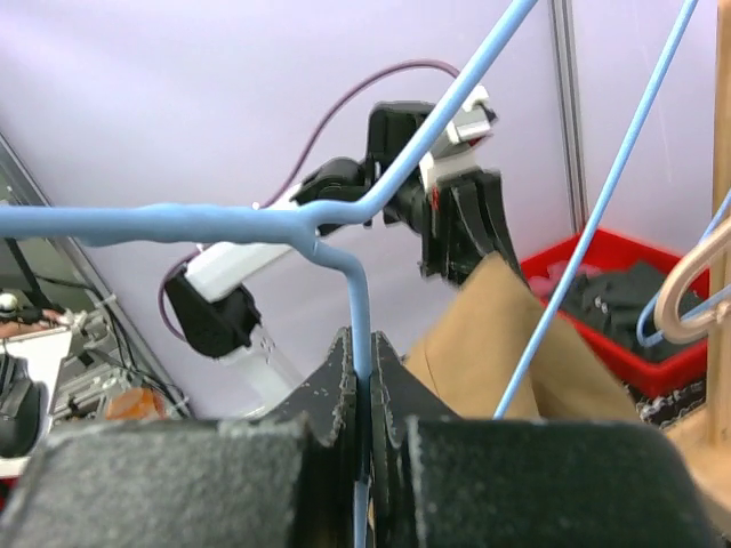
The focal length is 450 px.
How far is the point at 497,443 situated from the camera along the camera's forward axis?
0.033 meters

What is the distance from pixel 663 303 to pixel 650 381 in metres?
0.465

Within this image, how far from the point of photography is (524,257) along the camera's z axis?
111.1 centimetres

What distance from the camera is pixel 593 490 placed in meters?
0.031

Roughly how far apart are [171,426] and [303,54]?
0.853 metres

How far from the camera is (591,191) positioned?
1050 mm

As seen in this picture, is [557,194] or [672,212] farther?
[557,194]

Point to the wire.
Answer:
[355, 285]

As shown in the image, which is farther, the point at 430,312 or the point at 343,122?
the point at 430,312

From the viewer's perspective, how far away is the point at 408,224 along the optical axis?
1.501ft

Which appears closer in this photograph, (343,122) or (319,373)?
(319,373)

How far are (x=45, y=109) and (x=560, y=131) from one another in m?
0.994

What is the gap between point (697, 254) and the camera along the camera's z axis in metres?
0.313

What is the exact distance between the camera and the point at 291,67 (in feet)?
2.563

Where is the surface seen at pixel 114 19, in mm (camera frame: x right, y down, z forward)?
(-391, -396, 676)

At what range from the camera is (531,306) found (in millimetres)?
352

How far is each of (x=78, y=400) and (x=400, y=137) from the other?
129.3 cm

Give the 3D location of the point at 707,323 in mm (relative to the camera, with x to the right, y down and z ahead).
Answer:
(269, 36, 353)
